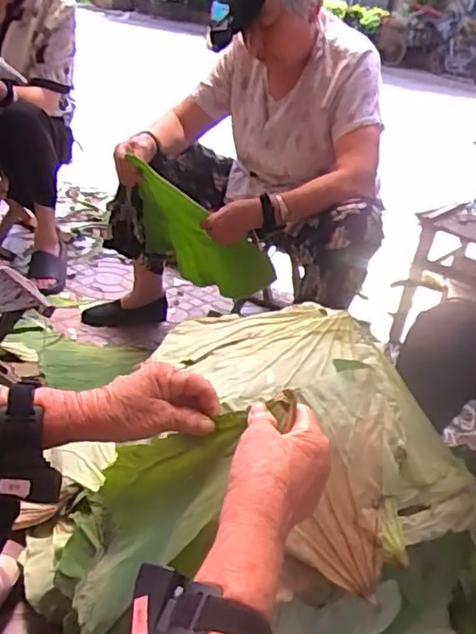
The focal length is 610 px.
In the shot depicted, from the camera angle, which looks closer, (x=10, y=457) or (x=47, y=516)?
(x=10, y=457)

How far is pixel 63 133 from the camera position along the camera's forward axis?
1855mm

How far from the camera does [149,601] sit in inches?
15.24

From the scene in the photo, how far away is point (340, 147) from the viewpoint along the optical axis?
137.1 cm

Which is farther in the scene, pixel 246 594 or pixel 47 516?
pixel 47 516

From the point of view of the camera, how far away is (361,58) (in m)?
1.300

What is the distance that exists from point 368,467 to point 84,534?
418 mm

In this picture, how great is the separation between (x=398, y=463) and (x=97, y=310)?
1.060 meters

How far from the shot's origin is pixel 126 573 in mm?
577

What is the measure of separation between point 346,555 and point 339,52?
1.052 metres

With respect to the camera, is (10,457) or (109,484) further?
(109,484)

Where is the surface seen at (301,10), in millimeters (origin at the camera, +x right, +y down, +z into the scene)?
(123, -598, 1263)

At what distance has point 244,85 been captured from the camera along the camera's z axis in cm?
146.2

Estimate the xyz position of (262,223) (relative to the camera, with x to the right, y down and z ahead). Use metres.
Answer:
(0.049, -0.193, 1.301)

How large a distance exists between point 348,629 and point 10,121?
1.472m

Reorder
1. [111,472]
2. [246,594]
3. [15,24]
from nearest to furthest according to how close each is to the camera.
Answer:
[246,594] < [111,472] < [15,24]

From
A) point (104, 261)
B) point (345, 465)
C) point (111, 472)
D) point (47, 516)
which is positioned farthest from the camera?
point (104, 261)

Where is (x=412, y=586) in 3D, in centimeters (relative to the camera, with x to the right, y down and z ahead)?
(25.3, 39.1, 87.2)

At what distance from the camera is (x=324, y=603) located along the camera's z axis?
31.32 inches

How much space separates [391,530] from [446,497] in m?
0.133

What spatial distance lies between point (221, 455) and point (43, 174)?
1.371m

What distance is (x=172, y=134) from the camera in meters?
1.527

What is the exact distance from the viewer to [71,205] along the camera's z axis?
97.45 inches
